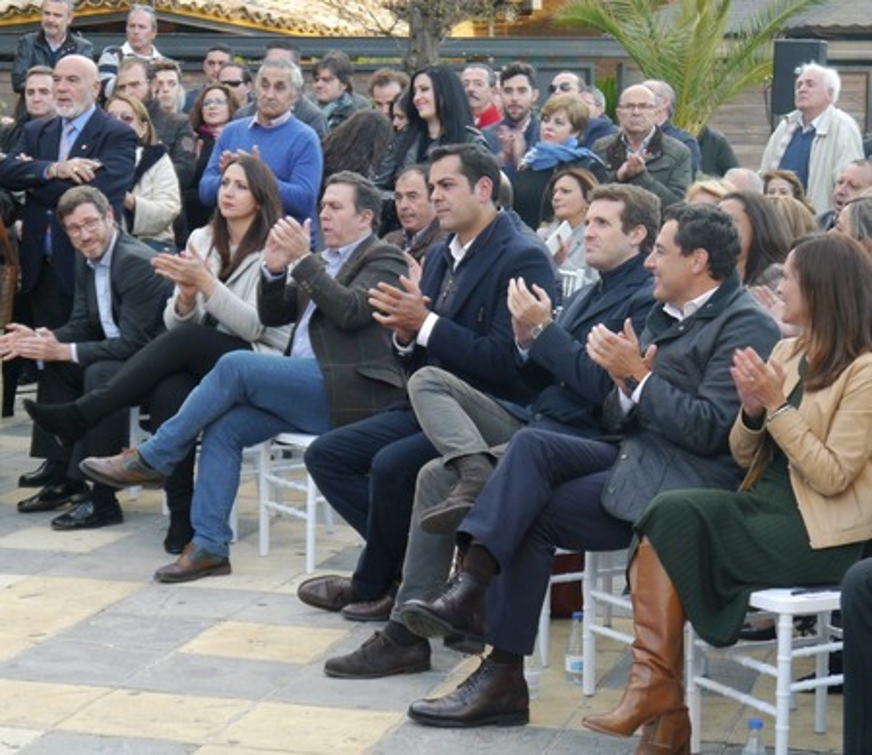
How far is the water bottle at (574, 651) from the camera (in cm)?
665.2
